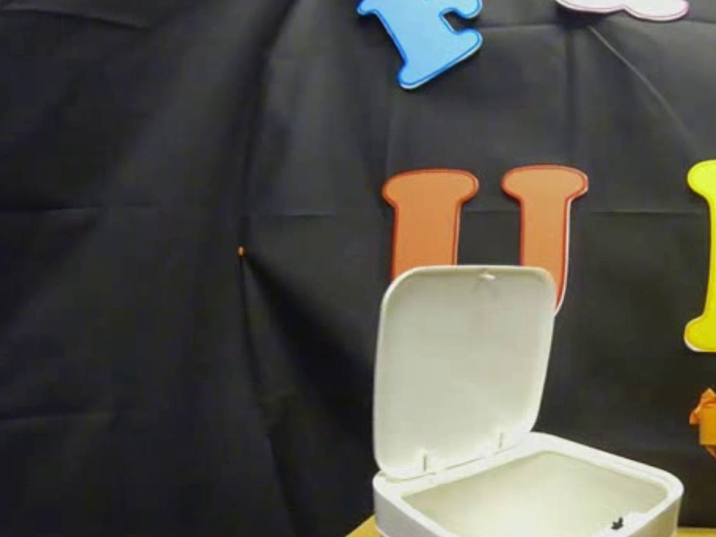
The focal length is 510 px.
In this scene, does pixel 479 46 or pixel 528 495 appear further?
pixel 479 46

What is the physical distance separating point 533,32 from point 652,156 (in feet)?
1.06

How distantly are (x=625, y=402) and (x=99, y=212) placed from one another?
0.86 meters

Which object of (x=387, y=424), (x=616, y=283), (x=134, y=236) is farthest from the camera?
(x=134, y=236)

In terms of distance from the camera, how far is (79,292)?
2.318 ft

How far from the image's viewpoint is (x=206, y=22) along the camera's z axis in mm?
817

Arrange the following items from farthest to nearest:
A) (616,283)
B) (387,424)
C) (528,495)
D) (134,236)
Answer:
1. (134,236)
2. (616,283)
3. (528,495)
4. (387,424)

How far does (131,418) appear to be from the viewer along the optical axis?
74.2 cm

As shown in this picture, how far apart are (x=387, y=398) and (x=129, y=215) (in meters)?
0.60

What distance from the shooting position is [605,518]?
0.37 metres

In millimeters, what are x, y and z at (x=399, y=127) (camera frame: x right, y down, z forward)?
(59, -276, 838)

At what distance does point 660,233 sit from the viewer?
59.0 cm

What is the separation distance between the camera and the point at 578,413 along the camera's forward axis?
2.092 ft

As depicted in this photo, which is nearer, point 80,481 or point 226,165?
point 80,481

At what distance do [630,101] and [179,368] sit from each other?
33.55 inches

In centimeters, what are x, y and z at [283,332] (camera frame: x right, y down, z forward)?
(-13.4, 12.2, 87.7)

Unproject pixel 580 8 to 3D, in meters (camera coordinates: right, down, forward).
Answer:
(0.324, -0.522, 0.688)

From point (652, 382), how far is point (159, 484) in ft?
2.68

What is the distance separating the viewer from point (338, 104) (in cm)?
87.4

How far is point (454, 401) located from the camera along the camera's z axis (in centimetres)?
40.6

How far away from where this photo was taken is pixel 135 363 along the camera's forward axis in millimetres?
756

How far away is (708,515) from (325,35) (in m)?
1.18

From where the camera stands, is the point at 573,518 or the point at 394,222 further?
the point at 394,222
